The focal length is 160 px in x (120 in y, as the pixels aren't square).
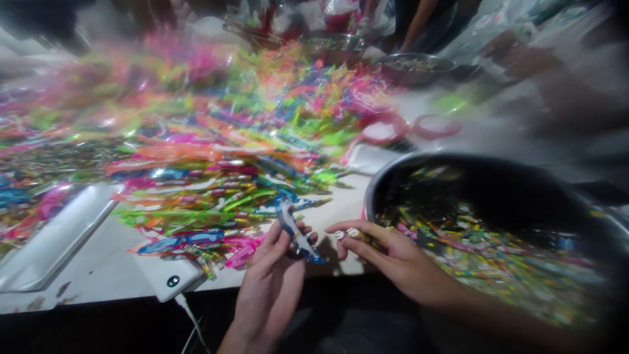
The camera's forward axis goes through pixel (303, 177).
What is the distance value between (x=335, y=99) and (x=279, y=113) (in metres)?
0.211

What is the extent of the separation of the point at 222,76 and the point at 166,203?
83.4 cm

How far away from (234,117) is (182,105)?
270mm

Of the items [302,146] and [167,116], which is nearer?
[302,146]

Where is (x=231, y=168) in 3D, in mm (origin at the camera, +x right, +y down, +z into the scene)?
(-155, -27, 333)

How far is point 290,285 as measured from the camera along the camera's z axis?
0.189 meters

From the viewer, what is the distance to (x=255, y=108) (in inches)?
23.56

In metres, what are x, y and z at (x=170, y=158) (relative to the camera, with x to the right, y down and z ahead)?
(-0.247, -0.048, 0.288)

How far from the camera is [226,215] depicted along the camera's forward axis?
315mm

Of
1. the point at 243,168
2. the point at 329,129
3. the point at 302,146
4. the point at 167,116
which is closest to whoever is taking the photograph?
the point at 243,168

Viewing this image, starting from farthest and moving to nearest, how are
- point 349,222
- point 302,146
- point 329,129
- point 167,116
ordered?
point 167,116
point 329,129
point 302,146
point 349,222

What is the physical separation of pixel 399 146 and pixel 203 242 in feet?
1.906

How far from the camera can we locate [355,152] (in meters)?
0.453

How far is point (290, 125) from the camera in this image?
1.773 feet

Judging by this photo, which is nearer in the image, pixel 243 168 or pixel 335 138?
pixel 243 168

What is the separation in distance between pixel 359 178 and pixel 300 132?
296mm

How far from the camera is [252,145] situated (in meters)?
0.358

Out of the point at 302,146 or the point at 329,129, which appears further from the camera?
the point at 329,129

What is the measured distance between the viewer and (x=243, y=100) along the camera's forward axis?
609 millimetres

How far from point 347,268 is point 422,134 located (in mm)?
557

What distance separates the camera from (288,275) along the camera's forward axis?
0.194 metres

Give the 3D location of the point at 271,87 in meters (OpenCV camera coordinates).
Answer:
(-0.161, -0.610, 0.786)

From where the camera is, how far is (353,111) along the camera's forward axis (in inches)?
20.41
